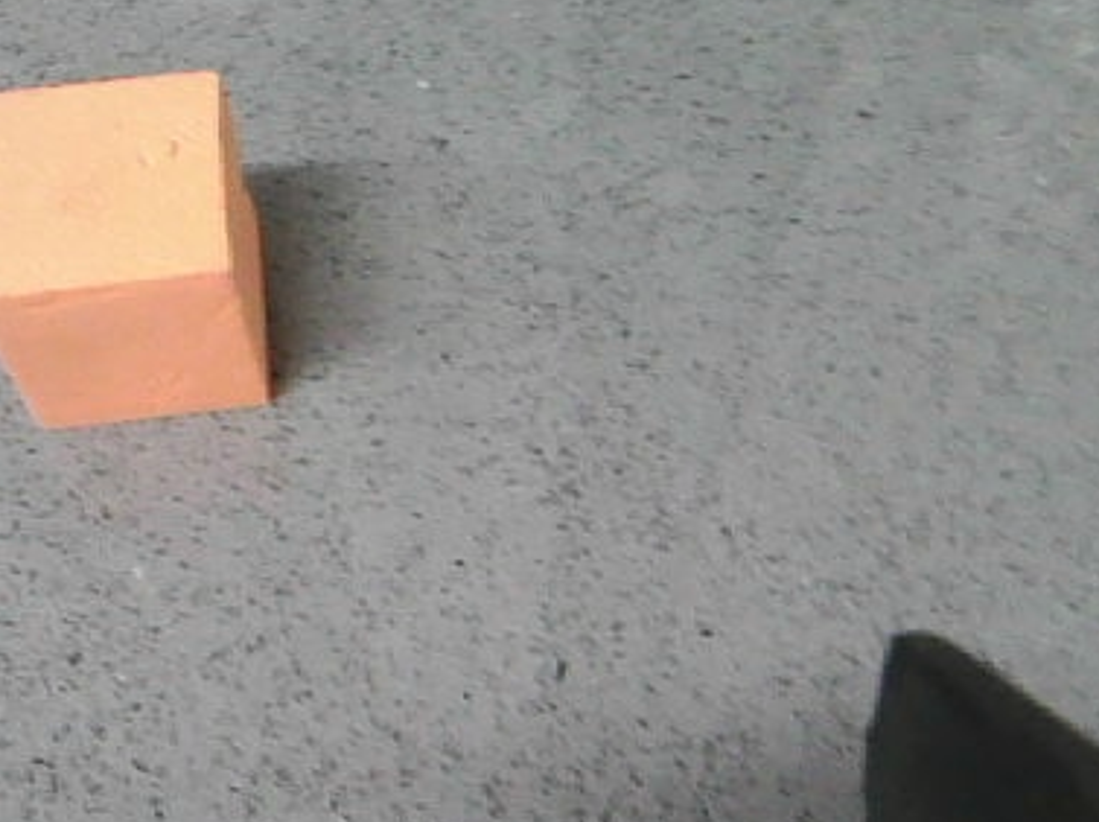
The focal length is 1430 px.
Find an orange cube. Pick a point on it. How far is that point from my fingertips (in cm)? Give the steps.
Where the fingertips would meet: pixel (444, 756), depth: about 11.7 cm
Orange cube: pixel (115, 237), depth: about 32.8 cm
Ahead = object depth - fingertip depth = 32.8 - 11.7 = 21.1 cm
Right of the fingertips: about -7.0 cm
Down from the fingertips: about -6.1 cm
Total distance = sqrt(ahead^2 + right^2 + down^2) = sqrt(21.1^2 + (-7.0)^2 + (-6.1)^2) = 23.1 cm
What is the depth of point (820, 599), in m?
0.341
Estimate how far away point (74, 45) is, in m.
0.443
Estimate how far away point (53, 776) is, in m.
0.328
